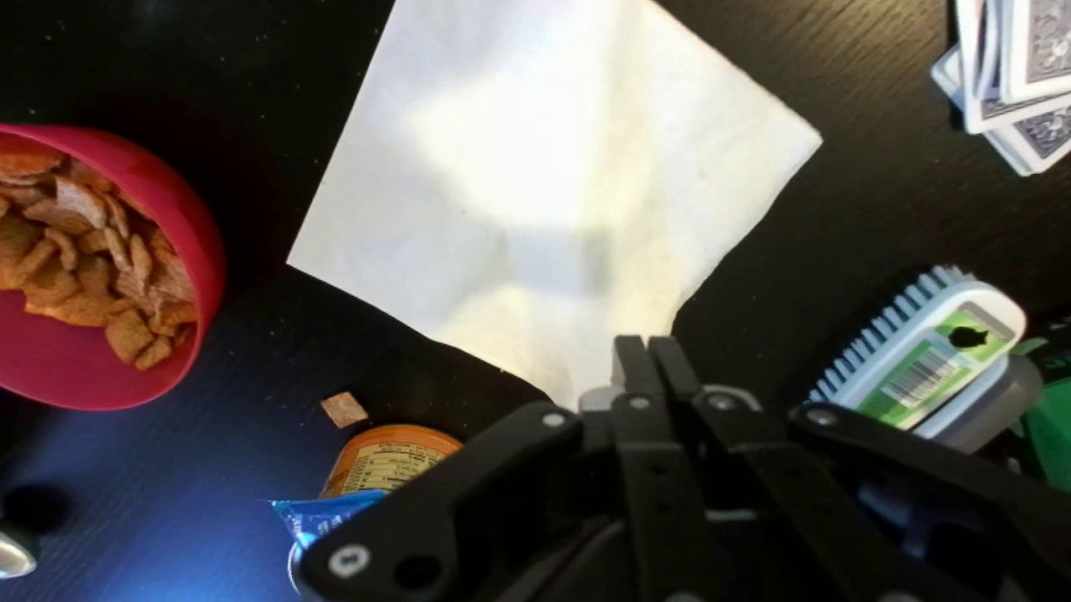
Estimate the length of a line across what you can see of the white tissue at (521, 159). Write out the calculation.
Actual size: about 16.4 cm
Opposite edges: (366, 78), (718, 262)
Size in the image = sqrt((718 - 366)^2 + (262 - 78)^2) = 397 px
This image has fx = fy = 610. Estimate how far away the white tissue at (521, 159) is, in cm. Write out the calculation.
Depth = focal length * actual size / size in the image = 610 * 16.4 / 397 = 25.2 cm
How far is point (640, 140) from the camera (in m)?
0.244
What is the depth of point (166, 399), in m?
0.321
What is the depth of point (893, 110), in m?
0.234
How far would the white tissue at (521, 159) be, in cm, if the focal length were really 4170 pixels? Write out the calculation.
Depth = focal length * actual size / size in the image = 4170 * 16.4 / 397 = 172.3 cm
